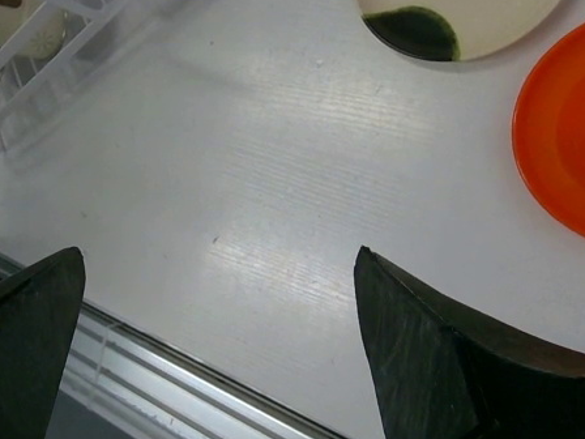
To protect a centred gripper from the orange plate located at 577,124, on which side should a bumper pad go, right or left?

Right.

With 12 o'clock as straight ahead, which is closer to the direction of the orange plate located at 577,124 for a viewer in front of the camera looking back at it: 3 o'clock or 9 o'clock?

9 o'clock.

